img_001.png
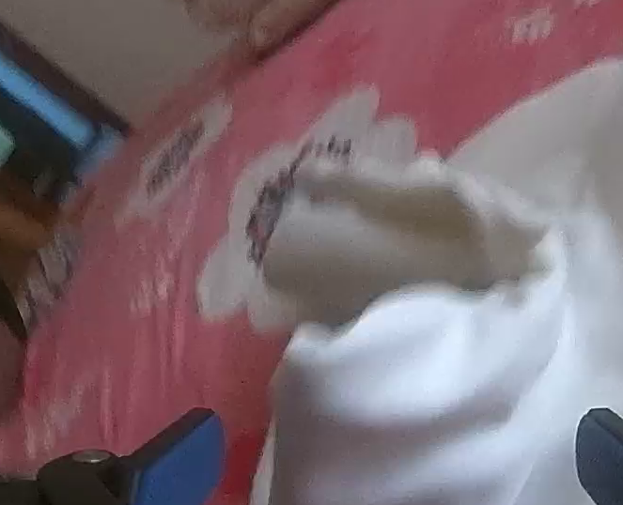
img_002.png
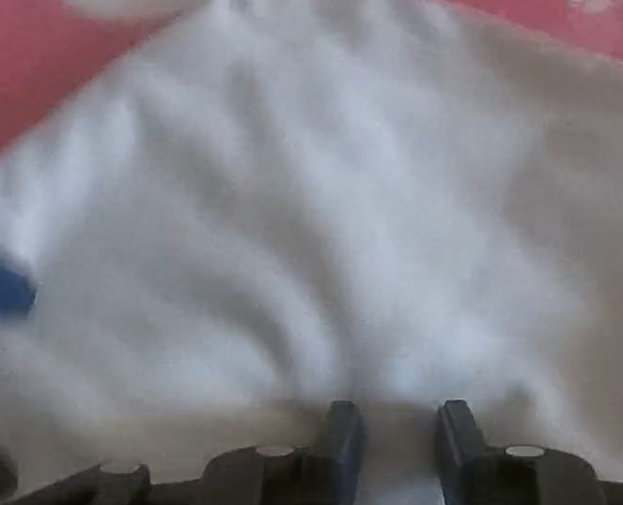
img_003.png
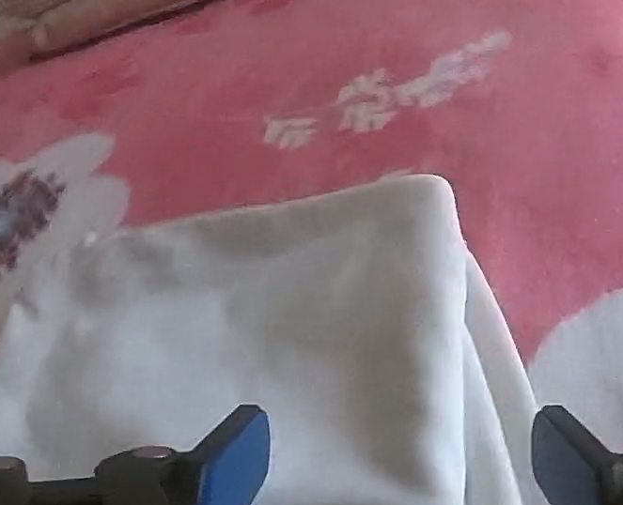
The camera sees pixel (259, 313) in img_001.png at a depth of fifty-two centimetres.
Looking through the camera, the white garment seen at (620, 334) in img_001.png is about twenty-three centimetres away.
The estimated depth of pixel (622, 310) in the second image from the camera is sixteen centimetres.
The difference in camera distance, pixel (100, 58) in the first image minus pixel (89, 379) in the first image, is one hundred forty-nine centimetres.
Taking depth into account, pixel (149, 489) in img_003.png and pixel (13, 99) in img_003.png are seventy-five centimetres apart.
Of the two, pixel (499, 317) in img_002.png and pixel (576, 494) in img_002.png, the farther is pixel (499, 317) in img_002.png.
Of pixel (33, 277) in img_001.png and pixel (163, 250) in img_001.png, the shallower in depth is pixel (163, 250) in img_001.png.
